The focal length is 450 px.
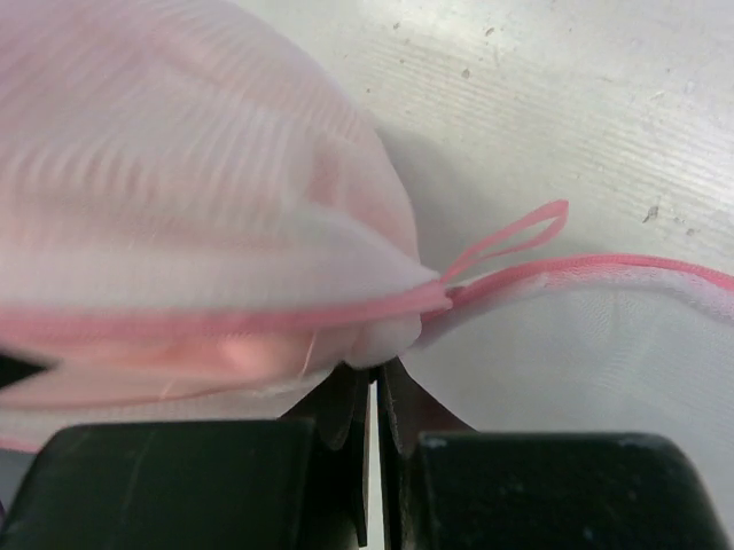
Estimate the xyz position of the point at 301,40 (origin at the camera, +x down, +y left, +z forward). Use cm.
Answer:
(-12.4, 3.9, 23.0)

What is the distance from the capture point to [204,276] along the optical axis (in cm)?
9.3

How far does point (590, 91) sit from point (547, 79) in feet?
0.057

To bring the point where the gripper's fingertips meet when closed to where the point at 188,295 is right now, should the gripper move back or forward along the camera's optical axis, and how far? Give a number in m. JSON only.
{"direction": "back", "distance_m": 0.058}

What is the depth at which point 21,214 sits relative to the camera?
83mm

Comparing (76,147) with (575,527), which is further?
(76,147)

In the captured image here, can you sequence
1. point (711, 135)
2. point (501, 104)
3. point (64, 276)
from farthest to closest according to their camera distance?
point (501, 104), point (711, 135), point (64, 276)

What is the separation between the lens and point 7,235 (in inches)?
3.26

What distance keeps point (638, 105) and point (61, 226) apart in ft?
0.626

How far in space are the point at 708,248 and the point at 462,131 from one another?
0.107 metres

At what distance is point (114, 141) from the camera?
89 millimetres

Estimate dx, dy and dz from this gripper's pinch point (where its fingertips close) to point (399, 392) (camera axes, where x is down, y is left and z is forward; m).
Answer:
(0.006, -0.006, -0.052)

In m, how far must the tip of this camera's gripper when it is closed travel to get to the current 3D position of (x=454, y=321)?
0.072

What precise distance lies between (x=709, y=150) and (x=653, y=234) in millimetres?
35

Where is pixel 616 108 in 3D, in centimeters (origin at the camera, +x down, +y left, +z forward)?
(-6.8, -9.4, 17.4)

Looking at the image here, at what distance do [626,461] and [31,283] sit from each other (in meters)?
0.098

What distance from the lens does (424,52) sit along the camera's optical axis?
0.668ft

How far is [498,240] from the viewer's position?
0.201 metres

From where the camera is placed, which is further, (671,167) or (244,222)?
(671,167)

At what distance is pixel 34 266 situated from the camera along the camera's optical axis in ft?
0.275

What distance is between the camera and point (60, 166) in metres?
0.084

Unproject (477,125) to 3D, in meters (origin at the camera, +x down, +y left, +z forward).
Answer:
(-0.069, -0.045, 0.198)

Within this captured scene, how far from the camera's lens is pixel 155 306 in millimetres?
89

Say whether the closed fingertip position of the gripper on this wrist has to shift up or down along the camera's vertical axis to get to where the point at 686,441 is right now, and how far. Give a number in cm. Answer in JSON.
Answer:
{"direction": "down", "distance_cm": 4.6}

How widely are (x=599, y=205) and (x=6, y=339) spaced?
0.193 metres

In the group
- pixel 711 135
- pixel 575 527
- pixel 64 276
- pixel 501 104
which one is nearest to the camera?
pixel 575 527
